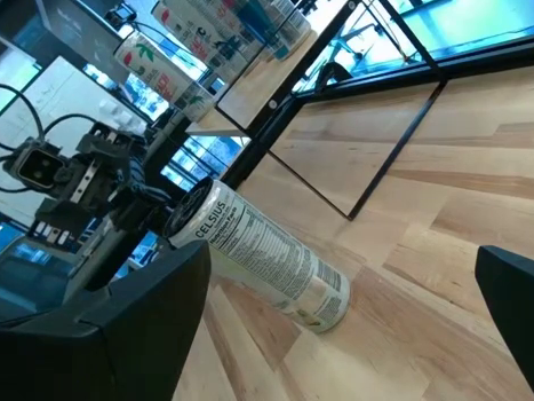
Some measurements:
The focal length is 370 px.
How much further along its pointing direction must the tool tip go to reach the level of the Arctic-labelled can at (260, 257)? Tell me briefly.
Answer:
Approximately 14.2 centimeters.
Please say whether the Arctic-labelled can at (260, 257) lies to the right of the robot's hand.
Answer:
no
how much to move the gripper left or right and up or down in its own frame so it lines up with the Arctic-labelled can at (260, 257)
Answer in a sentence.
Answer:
Move the gripper 5.2 centimeters to the left and 8.1 centimeters down.
